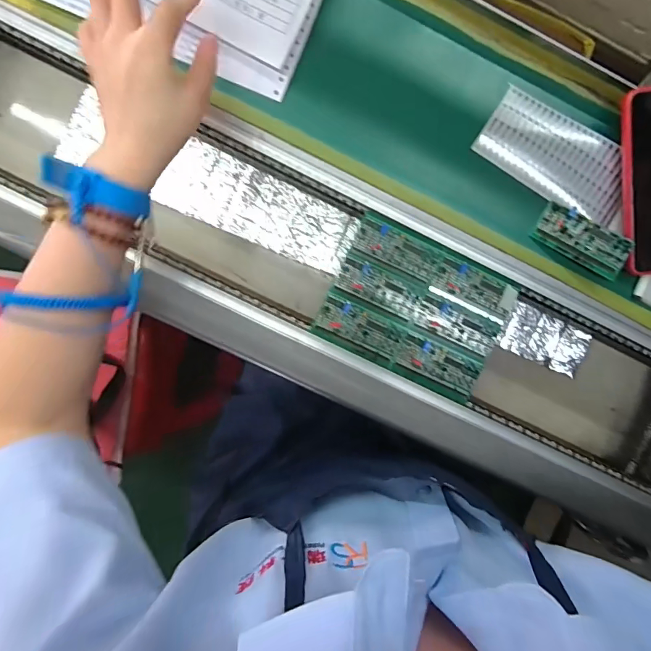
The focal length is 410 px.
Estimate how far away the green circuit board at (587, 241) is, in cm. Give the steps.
Opposite edges: (539, 216), (626, 265)
Actual size ≈ 9.2 cm
Size in the image = sqrt((626 - 539)^2 + (265 - 216)^2) = 100 px
Depth = focal length * actual size / size in the image = 410 * 9.2 / 100 = 37.7 cm
